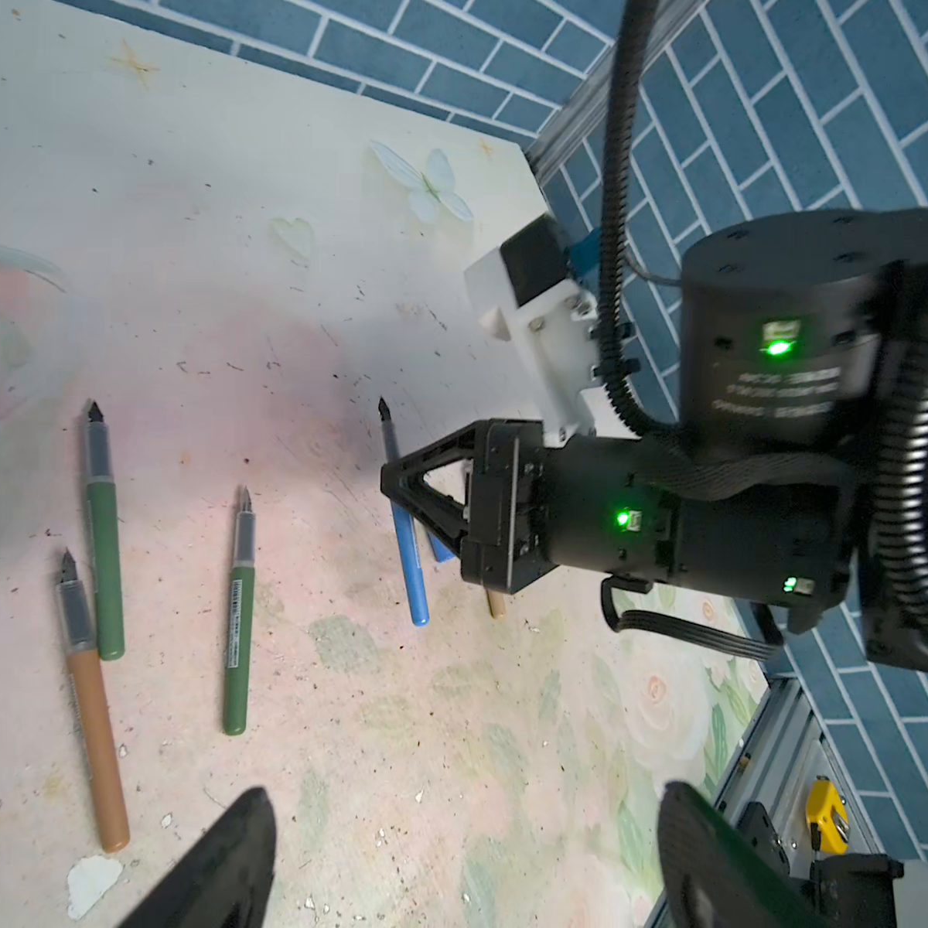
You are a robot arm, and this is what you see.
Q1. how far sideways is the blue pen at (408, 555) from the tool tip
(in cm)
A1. 3 centimetres to the left

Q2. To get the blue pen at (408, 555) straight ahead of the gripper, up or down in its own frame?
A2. down

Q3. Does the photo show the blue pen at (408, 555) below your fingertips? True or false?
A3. false

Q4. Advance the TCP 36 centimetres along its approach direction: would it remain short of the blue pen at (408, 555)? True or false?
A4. false

